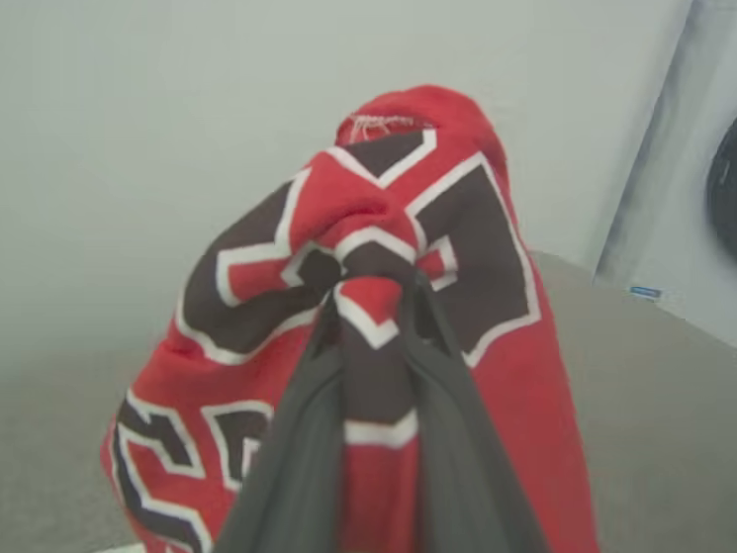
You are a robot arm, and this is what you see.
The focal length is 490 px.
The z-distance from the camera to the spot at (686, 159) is 104.1 cm.
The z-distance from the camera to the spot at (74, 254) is 50.4 cm.
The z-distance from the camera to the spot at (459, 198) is 10.3 cm.
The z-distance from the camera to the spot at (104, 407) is 34.3 cm.
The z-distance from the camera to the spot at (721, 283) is 108.2 cm.
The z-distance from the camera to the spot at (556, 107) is 77.8 cm.
